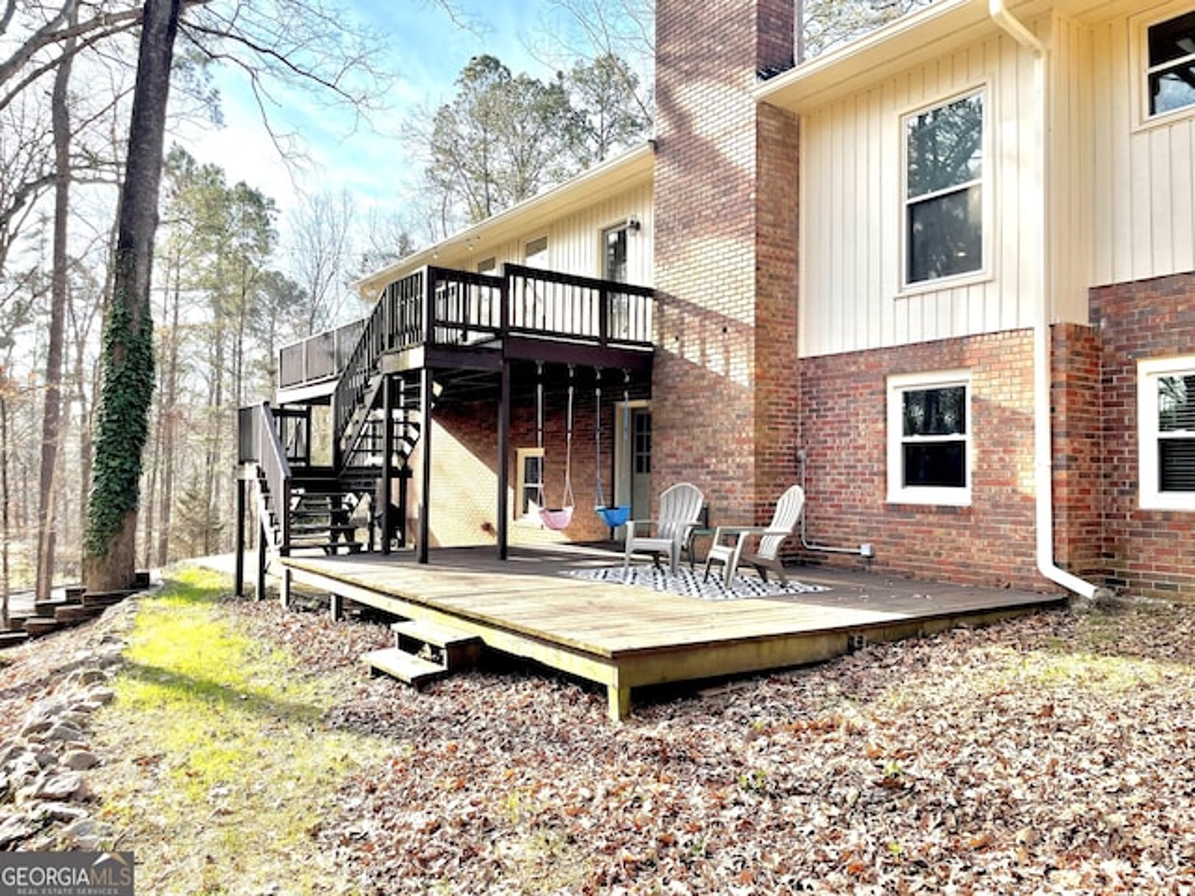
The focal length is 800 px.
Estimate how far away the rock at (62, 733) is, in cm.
489.8
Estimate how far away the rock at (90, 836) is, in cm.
344.1
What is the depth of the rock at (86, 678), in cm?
644.9
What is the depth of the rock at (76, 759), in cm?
438.1
